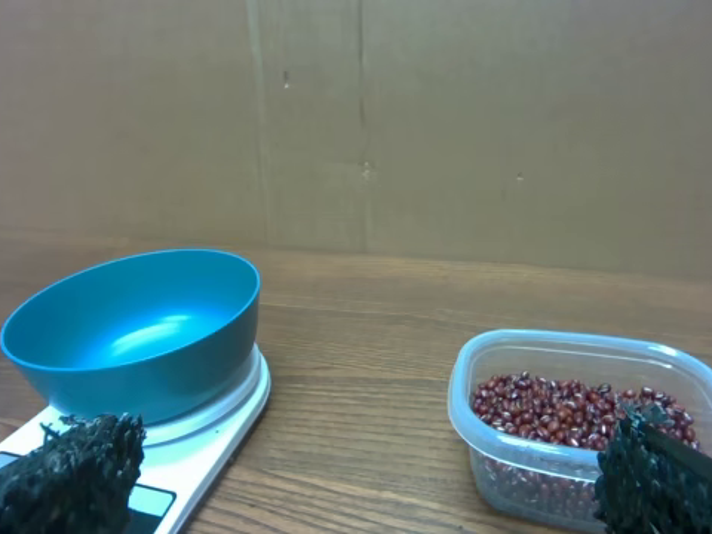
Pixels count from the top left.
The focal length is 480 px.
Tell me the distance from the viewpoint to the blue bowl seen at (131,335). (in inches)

about 16.1in

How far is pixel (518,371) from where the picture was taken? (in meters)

about 0.339m

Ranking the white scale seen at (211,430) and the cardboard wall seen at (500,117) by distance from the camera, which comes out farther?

the cardboard wall

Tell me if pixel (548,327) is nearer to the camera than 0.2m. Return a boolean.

false

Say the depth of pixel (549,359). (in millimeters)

about 333mm

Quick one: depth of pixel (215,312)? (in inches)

about 16.5in

